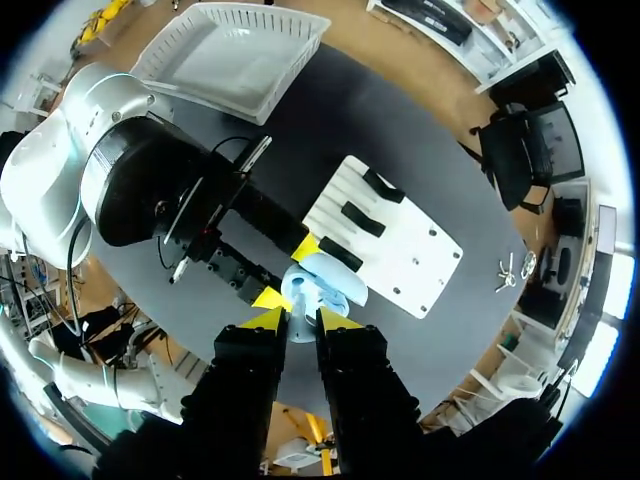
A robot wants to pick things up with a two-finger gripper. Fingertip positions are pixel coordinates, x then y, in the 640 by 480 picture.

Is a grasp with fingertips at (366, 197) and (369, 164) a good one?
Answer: Yes

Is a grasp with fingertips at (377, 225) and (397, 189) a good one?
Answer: No

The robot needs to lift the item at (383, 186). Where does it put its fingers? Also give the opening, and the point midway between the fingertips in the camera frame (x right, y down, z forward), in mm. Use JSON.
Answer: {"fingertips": [[372, 198], [385, 177]], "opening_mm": 41, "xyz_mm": [111, -70, 313]}

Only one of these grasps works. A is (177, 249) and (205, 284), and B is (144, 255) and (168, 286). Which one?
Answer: A

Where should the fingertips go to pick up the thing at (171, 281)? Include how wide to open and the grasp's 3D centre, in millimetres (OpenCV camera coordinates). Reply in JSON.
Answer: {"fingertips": [[180, 256], [200, 278]], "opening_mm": 28, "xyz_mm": [-104, 30, 166]}

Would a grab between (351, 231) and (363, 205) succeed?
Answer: Yes

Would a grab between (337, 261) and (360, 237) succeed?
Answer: No

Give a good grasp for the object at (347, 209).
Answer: [[351, 230], [366, 207]]

